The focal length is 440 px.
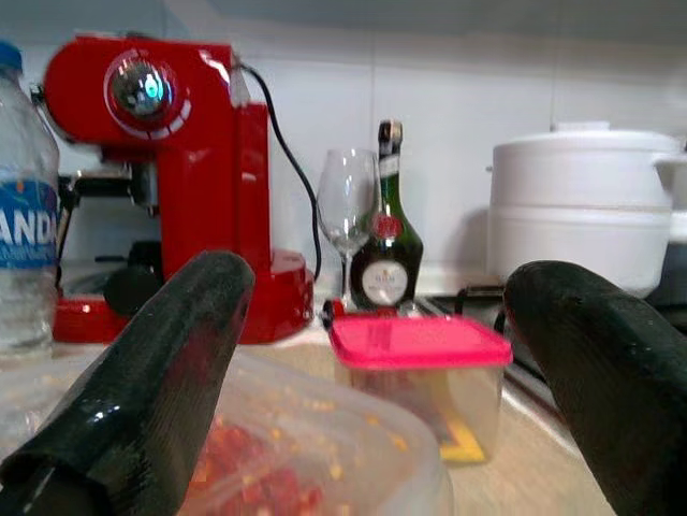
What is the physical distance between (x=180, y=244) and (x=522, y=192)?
14.06 inches

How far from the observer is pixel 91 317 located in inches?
15.39

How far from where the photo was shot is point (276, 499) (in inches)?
5.47

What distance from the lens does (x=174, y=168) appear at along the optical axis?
0.40 m

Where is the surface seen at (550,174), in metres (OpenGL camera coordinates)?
(0.213, 0.082, -0.442)

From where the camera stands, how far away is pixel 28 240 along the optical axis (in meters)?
0.22

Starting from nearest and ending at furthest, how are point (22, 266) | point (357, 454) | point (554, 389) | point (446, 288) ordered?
point (554, 389) → point (357, 454) → point (22, 266) → point (446, 288)

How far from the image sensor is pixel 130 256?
49.8cm

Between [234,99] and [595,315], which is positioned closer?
[595,315]

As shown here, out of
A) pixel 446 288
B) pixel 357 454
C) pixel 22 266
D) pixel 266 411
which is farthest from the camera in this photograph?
pixel 446 288

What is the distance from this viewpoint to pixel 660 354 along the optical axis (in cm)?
6.2

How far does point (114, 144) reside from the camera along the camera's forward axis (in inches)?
15.60

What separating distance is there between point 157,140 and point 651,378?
0.41 meters

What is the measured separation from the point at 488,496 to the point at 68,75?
1.468 feet

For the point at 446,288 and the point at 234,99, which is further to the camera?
the point at 446,288

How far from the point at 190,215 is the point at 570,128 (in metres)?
0.42

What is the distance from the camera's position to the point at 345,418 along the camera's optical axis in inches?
6.74

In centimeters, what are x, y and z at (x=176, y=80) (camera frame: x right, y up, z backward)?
(-14.8, 15.5, -38.3)

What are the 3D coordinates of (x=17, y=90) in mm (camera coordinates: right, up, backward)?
(-170, 85, -224)

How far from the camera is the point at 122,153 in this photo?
0.41 m

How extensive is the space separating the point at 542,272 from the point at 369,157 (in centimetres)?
43.8

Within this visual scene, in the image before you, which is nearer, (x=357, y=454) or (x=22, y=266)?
(x=357, y=454)
